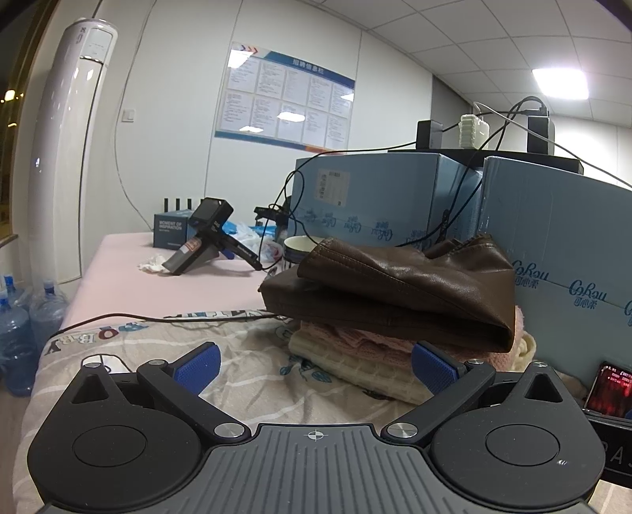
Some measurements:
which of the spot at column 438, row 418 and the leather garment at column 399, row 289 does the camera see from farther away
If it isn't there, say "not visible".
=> The leather garment at column 399, row 289, by depth.
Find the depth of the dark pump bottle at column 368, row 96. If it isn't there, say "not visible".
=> not visible
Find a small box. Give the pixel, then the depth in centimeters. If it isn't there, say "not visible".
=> column 172, row 231, 72 cm
